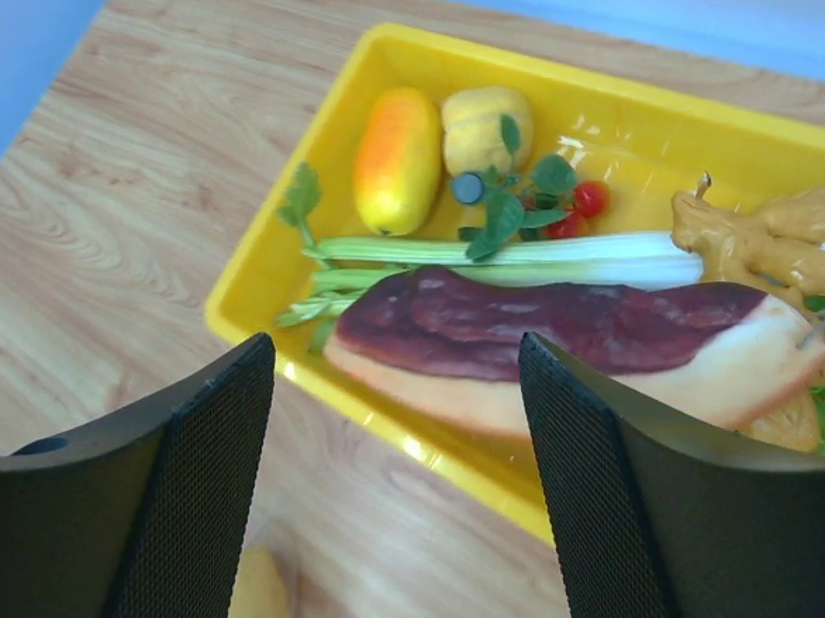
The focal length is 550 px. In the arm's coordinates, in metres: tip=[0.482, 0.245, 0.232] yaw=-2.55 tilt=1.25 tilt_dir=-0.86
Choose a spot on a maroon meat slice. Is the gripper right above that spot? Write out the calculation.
Maroon meat slice: pixel (562, 330)
Going straight down, the gripper lands at: (485, 411)
Error right in the picture ≈ 0.041 m
Error up in the picture ≈ 0.038 m
Picture right, in the arm's axes = (cos(yaw), sin(yaw)) = (cos(-2.55), sin(-2.55)) = (-0.830, -0.558)
Picture up, in the arm's axes = (-sin(yaw), cos(yaw)) = (0.558, -0.830)
Move = error right × picture right + error up × picture up = 0.041 × (-0.830, -0.558) + 0.038 × (0.558, -0.830) = (-0.013, -0.054) m
New position = tip + move = (0.482, 0.245) + (-0.013, -0.054) = (0.469, 0.191) m
Distance to move = √((-0.013)² + (-0.054)²) = 0.056 m
Lined up (within 0.02 m)? 0.056 ≥ 0.02, so no
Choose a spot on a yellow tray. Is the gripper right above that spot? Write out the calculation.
Yellow tray: pixel (269, 259)
Going straight down, the gripper lands at: (485, 411)
Error right in the picture ≈ -0.151 m
Error up in the picture ≈ 0.114 m
Picture right, in the arm's axes = (cos(yaw), sin(yaw)) = (cos(-2.55), sin(-2.55)) = (-0.830, -0.558)
Picture up, in the arm's axes = (-sin(yaw), cos(yaw)) = (0.558, -0.830)
Move = error right × picture right + error up × picture up = -0.151 × (-0.830, -0.558) + 0.114 × (0.558, -0.830) = (0.189, -0.010) m
New position = tip + move = (0.482, 0.245) + (0.189, -0.010) = (0.671, 0.235) m
Distance to move = √(0.189² + (-0.010)²) = 0.189 m
Lined up (within 0.02 m)? 0.189 ≥ 0.02, so no
